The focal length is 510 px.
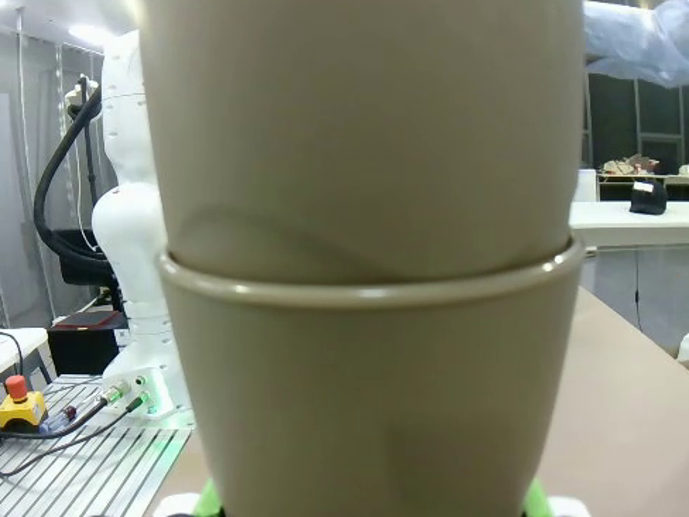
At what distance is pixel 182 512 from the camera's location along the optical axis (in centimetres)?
9.8

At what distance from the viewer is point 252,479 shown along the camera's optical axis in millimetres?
79

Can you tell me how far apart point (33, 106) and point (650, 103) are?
6.54m

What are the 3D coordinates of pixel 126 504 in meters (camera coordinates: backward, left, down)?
(-0.576, 0.292, 0.326)

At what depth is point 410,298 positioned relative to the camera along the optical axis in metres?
0.06

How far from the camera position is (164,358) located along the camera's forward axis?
0.81m

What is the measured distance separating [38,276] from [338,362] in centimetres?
459.4

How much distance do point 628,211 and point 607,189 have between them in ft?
13.60

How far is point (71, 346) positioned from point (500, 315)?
7.149 feet

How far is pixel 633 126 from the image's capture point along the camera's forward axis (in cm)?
532.1

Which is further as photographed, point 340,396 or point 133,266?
point 133,266

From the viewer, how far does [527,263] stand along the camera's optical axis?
67 mm

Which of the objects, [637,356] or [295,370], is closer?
[295,370]

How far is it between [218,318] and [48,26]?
4.88m

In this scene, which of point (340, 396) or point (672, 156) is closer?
point (340, 396)

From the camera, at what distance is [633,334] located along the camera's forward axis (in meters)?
0.67

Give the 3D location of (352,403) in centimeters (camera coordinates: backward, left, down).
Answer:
(-6.8, -0.1, 2.0)

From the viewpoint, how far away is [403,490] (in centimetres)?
7.4

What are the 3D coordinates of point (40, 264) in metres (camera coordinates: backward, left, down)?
(-3.832, 2.626, 0.020)

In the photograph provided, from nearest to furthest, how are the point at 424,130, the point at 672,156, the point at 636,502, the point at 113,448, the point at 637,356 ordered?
the point at 424,130
the point at 636,502
the point at 637,356
the point at 113,448
the point at 672,156

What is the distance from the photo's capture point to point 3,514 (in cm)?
52.1

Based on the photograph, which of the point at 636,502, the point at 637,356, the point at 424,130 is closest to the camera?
the point at 424,130

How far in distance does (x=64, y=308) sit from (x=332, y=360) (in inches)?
191.56
